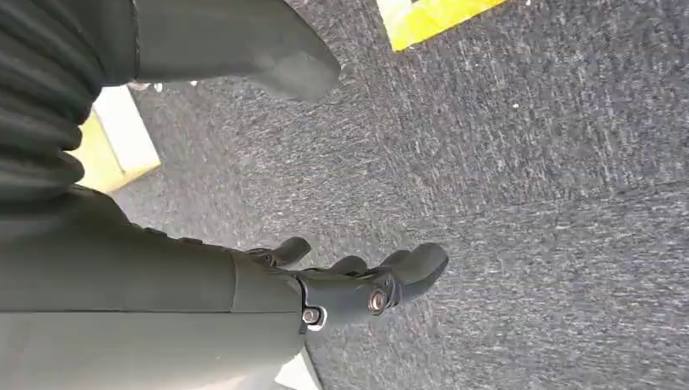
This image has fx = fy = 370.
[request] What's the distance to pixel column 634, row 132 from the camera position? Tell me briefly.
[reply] Roughly 51.3 cm from the viewpoint.
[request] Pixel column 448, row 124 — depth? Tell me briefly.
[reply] Pixel column 448, row 124 sits about 67.1 cm away.
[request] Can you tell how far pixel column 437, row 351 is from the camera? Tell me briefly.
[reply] The camera is 88.7 cm from pixel column 437, row 351.
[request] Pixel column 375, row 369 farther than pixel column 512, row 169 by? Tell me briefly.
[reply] Pixel column 375, row 369 is farther by 42.3 cm.
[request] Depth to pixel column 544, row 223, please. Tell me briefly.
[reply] About 63.1 cm from the camera.
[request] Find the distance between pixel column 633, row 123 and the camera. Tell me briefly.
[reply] I'd say 50.9 cm.
